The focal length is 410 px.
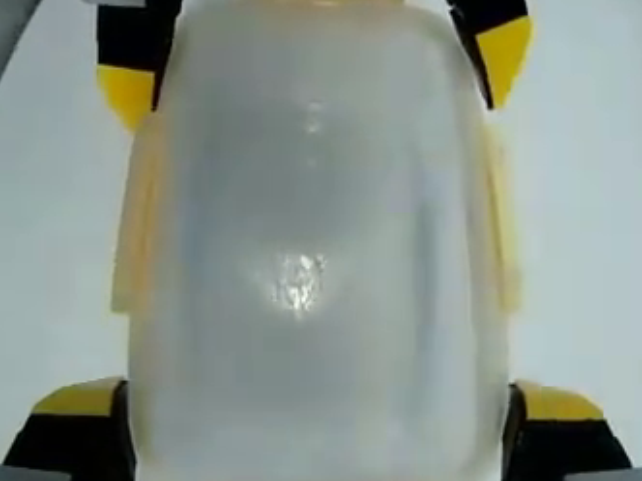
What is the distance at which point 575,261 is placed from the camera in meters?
0.197

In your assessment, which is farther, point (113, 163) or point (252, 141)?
point (113, 163)

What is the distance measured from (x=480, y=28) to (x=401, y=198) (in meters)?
0.065

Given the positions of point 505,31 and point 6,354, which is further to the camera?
point 6,354

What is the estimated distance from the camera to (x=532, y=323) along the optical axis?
7.36 inches

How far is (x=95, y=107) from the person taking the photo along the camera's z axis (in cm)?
19.5

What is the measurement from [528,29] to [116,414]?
0.159 meters

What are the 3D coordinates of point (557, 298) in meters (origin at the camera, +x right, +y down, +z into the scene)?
(0.126, 0.033, 0.191)

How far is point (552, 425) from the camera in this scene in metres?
0.079

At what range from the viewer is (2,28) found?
0.661 feet

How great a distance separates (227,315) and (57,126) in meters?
0.157

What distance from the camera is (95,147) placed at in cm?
18.9

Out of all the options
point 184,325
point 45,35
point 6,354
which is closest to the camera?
point 184,325

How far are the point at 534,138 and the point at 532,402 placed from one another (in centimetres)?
17.4

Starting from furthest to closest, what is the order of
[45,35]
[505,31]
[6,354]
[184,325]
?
1. [45,35]
2. [6,354]
3. [184,325]
4. [505,31]

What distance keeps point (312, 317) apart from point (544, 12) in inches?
11.18

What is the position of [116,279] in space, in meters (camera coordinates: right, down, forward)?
(-0.096, 0.020, 0.176)

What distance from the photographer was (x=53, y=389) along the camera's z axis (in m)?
0.160

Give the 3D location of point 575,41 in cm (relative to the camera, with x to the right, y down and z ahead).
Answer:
(19.5, -14.5, 23.9)

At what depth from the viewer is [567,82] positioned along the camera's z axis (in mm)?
227

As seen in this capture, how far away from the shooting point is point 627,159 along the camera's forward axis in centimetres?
21.8

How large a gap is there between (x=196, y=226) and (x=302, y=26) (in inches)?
3.56

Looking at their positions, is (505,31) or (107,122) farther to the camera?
(107,122)
